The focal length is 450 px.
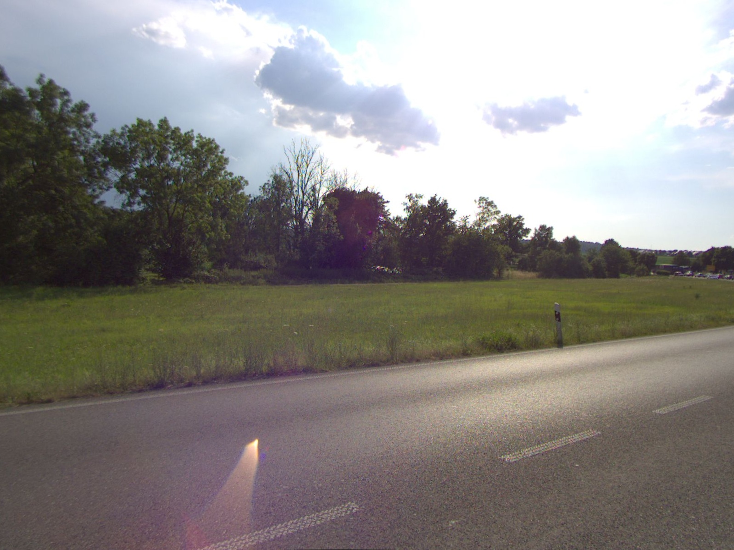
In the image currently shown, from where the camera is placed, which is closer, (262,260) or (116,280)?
(116,280)

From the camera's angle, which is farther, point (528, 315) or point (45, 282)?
point (45, 282)

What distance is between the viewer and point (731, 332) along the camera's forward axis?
576 inches

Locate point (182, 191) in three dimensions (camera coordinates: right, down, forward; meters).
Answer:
(-13.95, -6.06, 33.54)

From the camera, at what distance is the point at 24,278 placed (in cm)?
2968

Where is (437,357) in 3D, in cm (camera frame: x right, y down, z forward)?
(134, 153, 872)

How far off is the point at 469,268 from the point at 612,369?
2705 inches

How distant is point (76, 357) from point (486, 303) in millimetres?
22441

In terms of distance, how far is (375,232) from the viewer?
58.1 meters

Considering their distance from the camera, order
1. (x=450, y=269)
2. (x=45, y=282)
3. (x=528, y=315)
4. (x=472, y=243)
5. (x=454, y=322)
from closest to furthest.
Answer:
1. (x=454, y=322)
2. (x=528, y=315)
3. (x=45, y=282)
4. (x=450, y=269)
5. (x=472, y=243)

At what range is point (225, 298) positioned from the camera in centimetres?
2499

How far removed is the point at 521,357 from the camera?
8.80m

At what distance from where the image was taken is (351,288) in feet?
120

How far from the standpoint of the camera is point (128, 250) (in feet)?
114

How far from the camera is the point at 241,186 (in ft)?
131

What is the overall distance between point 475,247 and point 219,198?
4441cm

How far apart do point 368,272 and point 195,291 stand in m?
28.0

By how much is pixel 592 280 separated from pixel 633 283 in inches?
204

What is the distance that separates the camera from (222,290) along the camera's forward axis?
30.6 meters

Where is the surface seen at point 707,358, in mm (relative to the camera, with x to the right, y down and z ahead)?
(6676, 1581, 9208)

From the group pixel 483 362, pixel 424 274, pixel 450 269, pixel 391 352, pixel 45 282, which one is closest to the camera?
pixel 483 362

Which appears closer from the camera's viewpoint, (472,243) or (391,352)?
(391,352)

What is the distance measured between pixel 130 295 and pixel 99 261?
9.92 metres
